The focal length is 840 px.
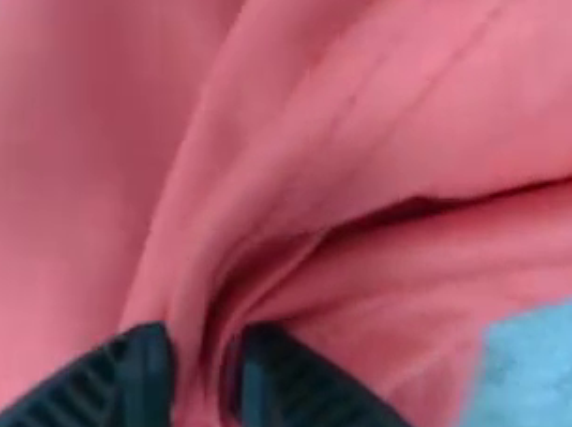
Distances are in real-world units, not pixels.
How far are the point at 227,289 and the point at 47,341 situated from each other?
0.135ft

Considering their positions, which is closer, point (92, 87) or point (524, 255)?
point (524, 255)

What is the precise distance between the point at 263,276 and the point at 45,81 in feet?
0.19

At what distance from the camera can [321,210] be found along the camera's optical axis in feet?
0.44

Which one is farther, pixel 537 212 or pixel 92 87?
pixel 92 87

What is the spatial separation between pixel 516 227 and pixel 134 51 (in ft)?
0.25

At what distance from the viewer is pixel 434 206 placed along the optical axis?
141mm

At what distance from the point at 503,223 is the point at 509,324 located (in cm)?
3.2

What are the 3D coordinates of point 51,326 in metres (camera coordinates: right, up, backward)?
(-0.044, -0.022, -0.158)

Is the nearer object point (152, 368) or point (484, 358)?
point (152, 368)

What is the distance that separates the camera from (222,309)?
13.9 cm

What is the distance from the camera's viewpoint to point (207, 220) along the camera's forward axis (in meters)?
0.13

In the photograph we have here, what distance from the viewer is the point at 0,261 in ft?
0.53

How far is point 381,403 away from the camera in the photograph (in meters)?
0.11

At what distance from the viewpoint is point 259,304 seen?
5.57 inches

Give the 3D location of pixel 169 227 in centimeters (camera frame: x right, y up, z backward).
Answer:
(-1.9, -0.2, -13.9)

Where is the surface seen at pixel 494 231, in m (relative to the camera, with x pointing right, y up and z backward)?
(0.033, -0.003, -0.137)

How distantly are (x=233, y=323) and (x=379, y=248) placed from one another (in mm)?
27

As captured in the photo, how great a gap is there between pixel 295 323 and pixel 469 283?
3.0 cm

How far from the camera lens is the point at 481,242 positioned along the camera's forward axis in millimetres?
137

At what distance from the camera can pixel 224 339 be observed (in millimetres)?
136
